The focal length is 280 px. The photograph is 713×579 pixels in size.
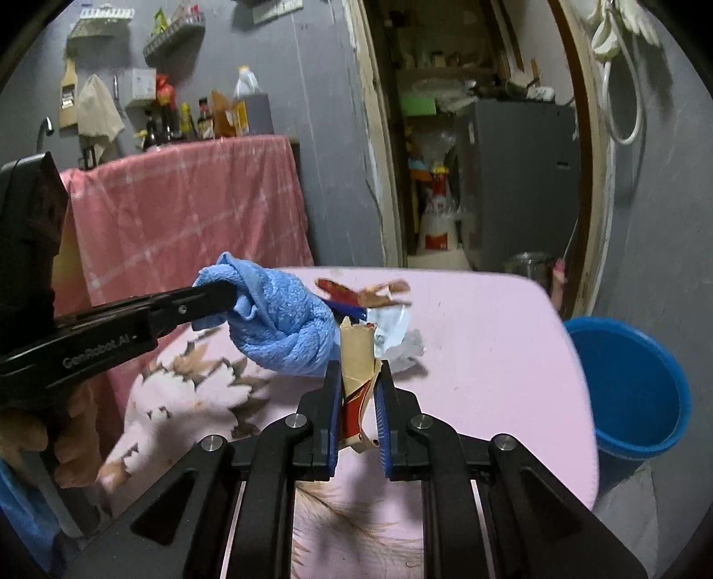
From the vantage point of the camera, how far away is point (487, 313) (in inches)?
10.71

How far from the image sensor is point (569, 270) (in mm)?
812

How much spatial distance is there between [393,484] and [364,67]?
0.857 m

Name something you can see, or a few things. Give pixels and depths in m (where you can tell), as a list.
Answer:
- blue plastic bucket (633,392)
- pink-draped counter (192,214): 0.365 m

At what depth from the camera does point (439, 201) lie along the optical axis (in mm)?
1541

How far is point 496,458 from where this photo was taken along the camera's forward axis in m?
0.057

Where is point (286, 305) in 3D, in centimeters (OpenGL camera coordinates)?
(-4.2, -0.6, -16.9)

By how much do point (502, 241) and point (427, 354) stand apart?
3.439 feet

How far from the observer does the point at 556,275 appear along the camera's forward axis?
2.792ft

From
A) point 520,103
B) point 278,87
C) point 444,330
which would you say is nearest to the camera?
point 444,330

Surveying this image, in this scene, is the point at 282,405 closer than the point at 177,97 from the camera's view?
Yes

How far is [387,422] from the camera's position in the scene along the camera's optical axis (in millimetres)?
78

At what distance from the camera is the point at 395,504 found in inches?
4.82

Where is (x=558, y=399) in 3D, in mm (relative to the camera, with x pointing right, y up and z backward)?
(158, -79, -156)

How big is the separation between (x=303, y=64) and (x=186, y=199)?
22.74 inches

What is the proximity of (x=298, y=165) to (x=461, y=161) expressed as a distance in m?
0.936

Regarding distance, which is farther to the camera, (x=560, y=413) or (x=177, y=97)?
(x=177, y=97)

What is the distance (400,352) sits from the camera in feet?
0.704
